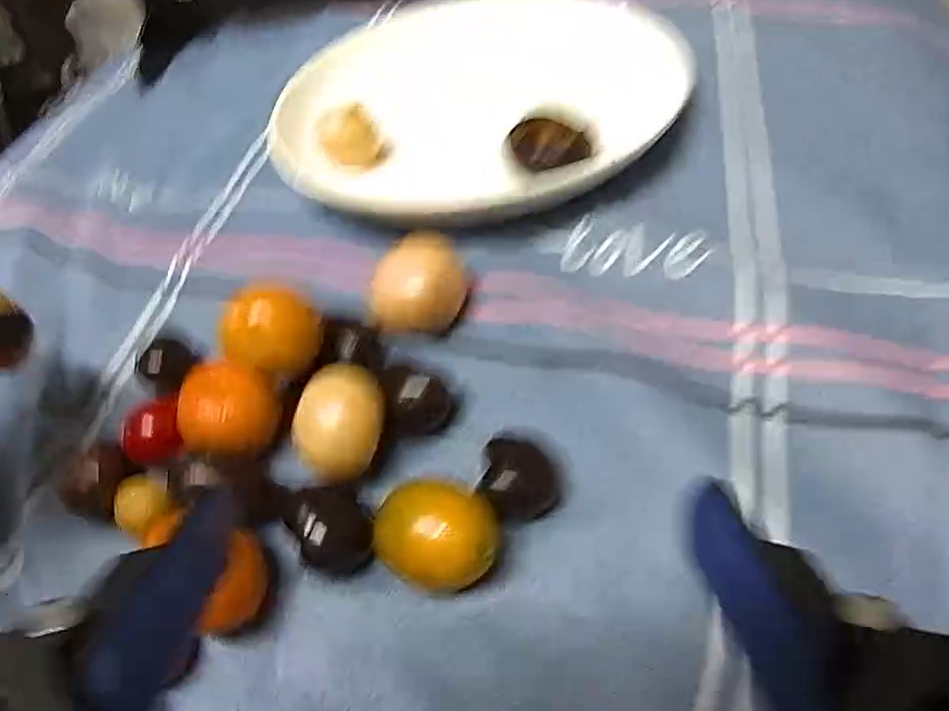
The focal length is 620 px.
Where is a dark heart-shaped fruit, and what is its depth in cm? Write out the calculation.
Position in the image: (518, 481)
Endpoints: (487, 442), (547, 512)
Span in pixels = sqrt((547 - 487)**2 + (512 - 442)**2) = 92 px
Real span ~ 3.2 cm
Depth = focal length * real span / span in pixels = 620 * 3.2 / 92 = 21.6 cm
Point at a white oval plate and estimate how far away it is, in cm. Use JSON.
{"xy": [452, 71], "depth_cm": 40.9}
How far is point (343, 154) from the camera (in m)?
0.329
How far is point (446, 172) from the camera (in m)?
0.333
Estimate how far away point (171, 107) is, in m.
0.481
